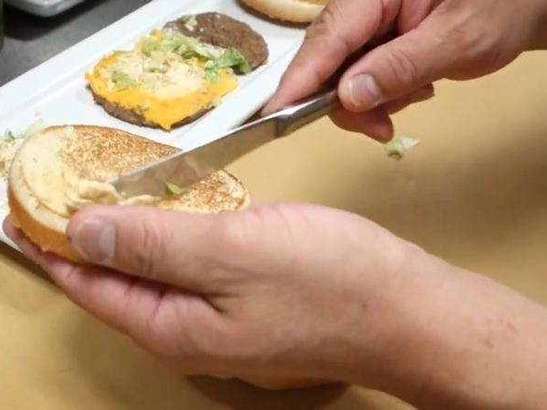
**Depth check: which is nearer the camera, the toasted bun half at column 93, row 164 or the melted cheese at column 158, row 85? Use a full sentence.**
Comparing how far the toasted bun half at column 93, row 164 and the melted cheese at column 158, row 85 are from the camera, the nearer is the toasted bun half.

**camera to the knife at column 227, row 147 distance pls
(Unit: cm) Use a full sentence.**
The knife at column 227, row 147 has a depth from the camera of 55.0 cm.

